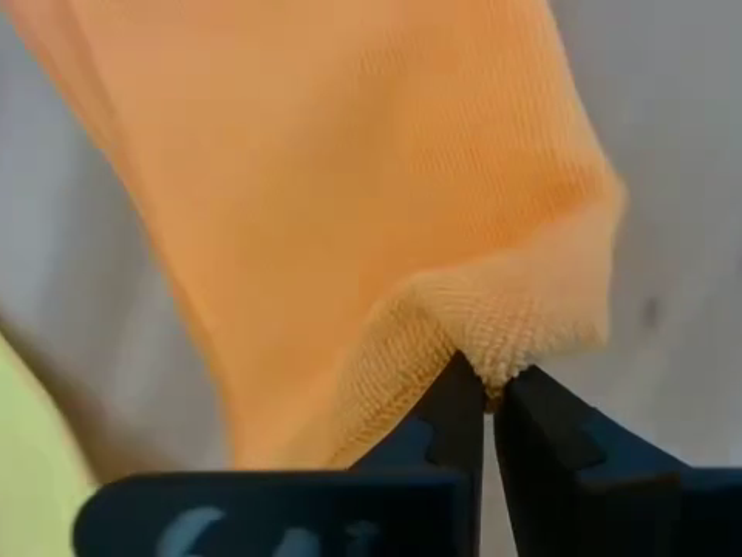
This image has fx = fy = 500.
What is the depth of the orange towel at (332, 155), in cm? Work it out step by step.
True size ≈ 14.9 cm
Edges: (153, 243), (560, 45)
Size in pixels = √((560 - 153)² + (243 - 45)²) = 453 px
Distance from the camera = focal length × true size / size in pixels = 500 × 14.9 / 453 = 16.4 cm
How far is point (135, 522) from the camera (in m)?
0.036
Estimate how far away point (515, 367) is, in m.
0.092
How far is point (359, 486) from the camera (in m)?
0.035
